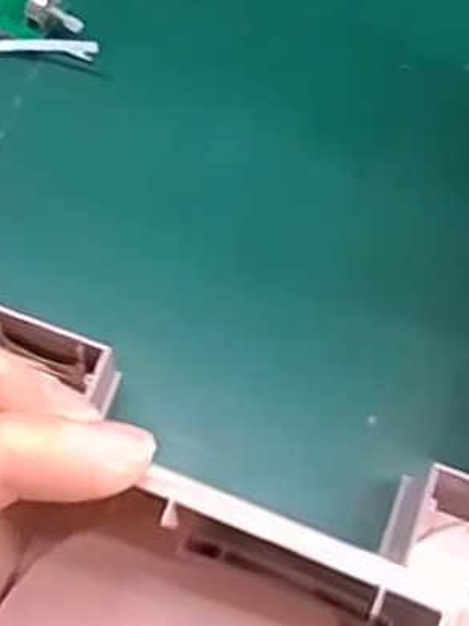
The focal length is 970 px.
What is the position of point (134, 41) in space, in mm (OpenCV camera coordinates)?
(-52, -141, 497)

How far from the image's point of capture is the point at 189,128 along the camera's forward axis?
0.495 meters

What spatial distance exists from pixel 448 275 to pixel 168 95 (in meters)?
0.167

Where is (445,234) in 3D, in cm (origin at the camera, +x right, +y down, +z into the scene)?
(10.1, -3.8, 47.4)

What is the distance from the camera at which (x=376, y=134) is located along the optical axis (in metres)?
0.495

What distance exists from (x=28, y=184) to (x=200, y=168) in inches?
3.48

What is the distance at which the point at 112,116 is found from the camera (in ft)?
1.614

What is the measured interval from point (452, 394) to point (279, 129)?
0.157 metres

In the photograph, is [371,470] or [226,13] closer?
[371,470]

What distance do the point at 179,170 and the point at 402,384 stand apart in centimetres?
15.4

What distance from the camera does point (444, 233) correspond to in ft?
1.557

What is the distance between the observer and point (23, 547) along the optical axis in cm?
22.7

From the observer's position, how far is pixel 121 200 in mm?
493

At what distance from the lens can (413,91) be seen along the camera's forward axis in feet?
1.636

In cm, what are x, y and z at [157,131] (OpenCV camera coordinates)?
(-4.0, -9.3, 49.4)

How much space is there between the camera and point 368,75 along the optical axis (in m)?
0.503

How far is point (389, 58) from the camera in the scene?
1.653 feet

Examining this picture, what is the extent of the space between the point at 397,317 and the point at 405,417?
0.048m

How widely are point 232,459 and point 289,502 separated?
3.5 centimetres
